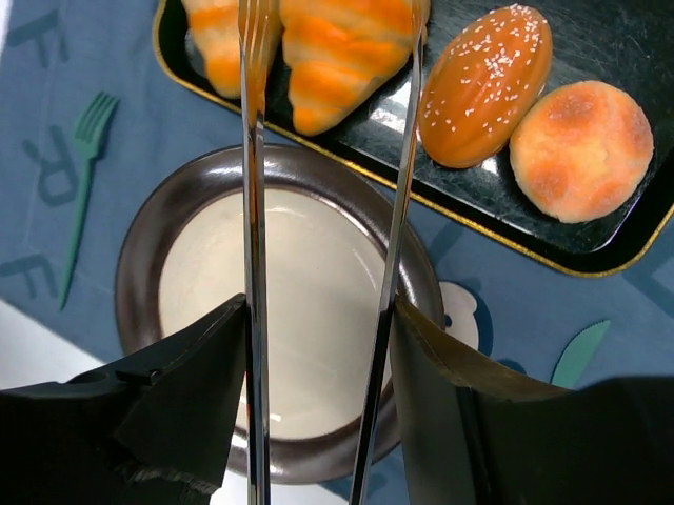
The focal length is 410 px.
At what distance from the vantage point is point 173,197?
0.268 m

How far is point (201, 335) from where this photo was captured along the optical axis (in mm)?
103

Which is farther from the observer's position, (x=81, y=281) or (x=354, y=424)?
(x=81, y=281)

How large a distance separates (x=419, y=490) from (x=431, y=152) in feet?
0.568

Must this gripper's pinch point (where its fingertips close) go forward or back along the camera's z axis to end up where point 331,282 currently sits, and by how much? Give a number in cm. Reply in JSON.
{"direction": "forward", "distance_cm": 11.9}

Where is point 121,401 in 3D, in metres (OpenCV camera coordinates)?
(-0.032, 0.021, 0.061)

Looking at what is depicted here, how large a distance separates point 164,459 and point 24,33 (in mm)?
364

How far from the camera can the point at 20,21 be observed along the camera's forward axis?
301mm

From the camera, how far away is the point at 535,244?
0.234 metres

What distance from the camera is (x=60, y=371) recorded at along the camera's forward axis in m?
0.354

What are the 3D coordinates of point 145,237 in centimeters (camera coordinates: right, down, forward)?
(-12.9, -1.5, 27.7)

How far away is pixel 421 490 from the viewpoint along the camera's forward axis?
0.309ft

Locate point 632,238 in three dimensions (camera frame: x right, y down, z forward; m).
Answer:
(0.159, -0.011, 0.219)

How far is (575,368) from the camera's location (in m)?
0.245

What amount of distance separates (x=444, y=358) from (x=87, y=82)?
325 millimetres

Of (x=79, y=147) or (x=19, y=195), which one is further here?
(x=19, y=195)

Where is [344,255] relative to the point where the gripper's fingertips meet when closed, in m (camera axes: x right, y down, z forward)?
(0.011, -0.019, 0.111)

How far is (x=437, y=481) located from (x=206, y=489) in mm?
57

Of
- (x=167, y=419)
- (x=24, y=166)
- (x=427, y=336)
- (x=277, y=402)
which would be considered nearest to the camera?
(x=167, y=419)

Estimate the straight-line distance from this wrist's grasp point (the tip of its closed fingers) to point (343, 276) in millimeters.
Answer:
116

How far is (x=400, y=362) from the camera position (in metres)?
0.121

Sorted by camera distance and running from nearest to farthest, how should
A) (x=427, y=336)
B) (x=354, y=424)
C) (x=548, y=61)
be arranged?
(x=427, y=336) < (x=548, y=61) < (x=354, y=424)

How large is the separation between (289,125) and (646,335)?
24.5cm

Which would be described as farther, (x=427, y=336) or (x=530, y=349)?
(x=530, y=349)

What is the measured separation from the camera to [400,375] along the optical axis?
121 mm

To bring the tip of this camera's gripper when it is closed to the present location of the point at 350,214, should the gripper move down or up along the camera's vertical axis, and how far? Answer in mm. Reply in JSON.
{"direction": "up", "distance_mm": 43}

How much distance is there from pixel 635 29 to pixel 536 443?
10.06 inches
